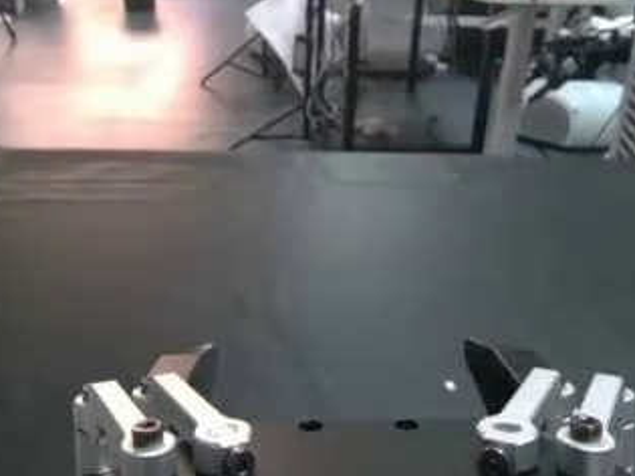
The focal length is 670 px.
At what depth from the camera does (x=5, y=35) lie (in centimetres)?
417.1

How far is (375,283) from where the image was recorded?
445mm

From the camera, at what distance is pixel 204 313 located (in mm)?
410

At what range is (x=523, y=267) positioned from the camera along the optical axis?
0.468 metres

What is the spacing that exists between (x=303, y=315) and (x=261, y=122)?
8.731ft

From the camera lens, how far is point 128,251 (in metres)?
0.469

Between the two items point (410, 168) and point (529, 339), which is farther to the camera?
point (410, 168)

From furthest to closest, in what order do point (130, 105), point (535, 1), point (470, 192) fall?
point (130, 105)
point (535, 1)
point (470, 192)

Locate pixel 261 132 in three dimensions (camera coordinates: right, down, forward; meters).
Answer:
(-0.238, -0.446, 2.771)

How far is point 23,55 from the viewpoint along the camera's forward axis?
3817mm

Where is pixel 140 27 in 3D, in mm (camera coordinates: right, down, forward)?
(-1235, -1465, 4521)

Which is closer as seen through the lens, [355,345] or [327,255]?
[355,345]

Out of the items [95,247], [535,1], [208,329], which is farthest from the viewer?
[535,1]

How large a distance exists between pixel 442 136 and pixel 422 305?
2.561 metres

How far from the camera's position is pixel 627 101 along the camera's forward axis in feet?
4.460

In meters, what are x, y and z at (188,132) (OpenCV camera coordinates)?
(-0.565, -0.464, 2.880)

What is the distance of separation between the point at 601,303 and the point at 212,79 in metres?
3.313

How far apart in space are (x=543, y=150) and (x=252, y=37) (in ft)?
6.091

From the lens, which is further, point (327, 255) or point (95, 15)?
point (95, 15)

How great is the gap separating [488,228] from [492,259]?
0.044 meters

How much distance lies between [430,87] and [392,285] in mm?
3219

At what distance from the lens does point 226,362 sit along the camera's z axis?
1.226ft

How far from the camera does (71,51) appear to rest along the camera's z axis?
3905 mm
